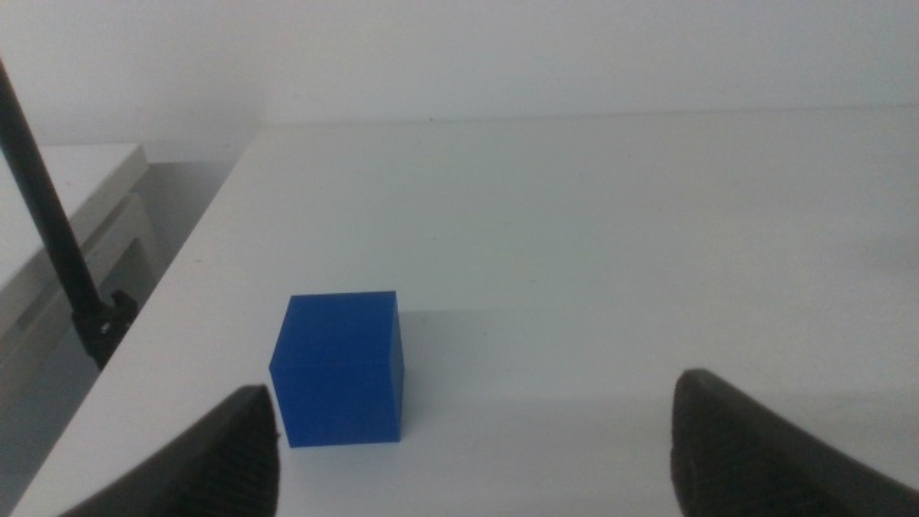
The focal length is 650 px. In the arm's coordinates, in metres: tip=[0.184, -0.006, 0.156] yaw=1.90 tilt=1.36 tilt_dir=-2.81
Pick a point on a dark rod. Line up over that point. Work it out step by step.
Dark rod: at (26, 162)
Spot straight below the gripper: below the image
Gap right in the image ≈ -0.258 m
Gap up in the image ≈ 0.269 m
Image right, in the arm's axes = (cos(yaw), sin(yaw)) = (cos(1.90), sin(1.90)) = (-0.323, 0.946)
Image up, in the arm's axes = (-sin(yaw), cos(yaw)) = (-0.946, -0.323)
Move = gap right × image right + gap up × image up = -0.258 × (-0.323, 0.946) + 0.269 × (-0.946, -0.323) = (-0.171, -0.331) m
New position = tip + move = (0.184, -0.006) + (-0.171, -0.331) = (0.013, -0.337) m
Length of the move = √((-0.171)² + (-0.331)²) = 0.373 m
Lined up to begin with (within 0.02 m)? 0.373 ≥ 0.02, so no
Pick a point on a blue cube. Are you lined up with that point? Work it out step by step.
Blue cube: at (336, 368)
Spot straight below the gripper: below the image
Gap right in the image ≈ -0.056 m
Gap up in the image ≈ 0.116 m
Image right, in the arm's axes = (cos(yaw), sin(yaw)) = (cos(1.90), sin(1.90)) = (-0.323, 0.946)
Image up, in the arm's axes = (-sin(yaw), cos(yaw)) = (-0.946, -0.323)
Move = gap right × image right + gap up × image up = -0.056 × (-0.323, 0.946) + 0.116 × (-0.946, -0.323) = (-0.092, -0.090) m
New position = tip + move = (0.184, -0.006) + (-0.092, -0.090) = (0.092, -0.096) m
Length of the move = √((-0.092)² + (-0.090)²) = 0.129 m
Lined up (within 0.02 m)? 0.129 ≥ 0.02, so no
